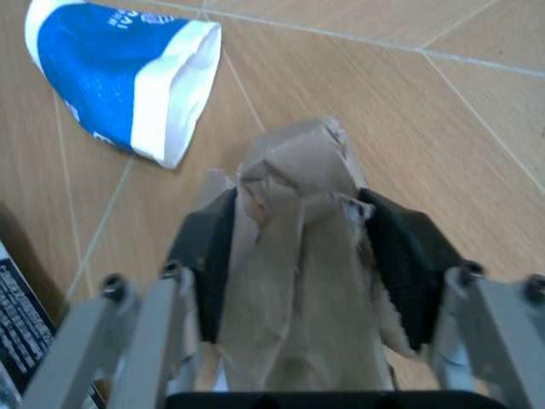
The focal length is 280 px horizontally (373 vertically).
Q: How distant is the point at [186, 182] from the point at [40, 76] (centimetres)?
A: 17.4 cm
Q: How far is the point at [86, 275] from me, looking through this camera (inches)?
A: 7.3 in
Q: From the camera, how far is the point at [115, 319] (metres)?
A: 0.076 m
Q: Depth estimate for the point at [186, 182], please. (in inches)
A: 8.0 in
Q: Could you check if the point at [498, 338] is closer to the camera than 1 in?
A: No
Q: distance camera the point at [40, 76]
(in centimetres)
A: 25.0 cm
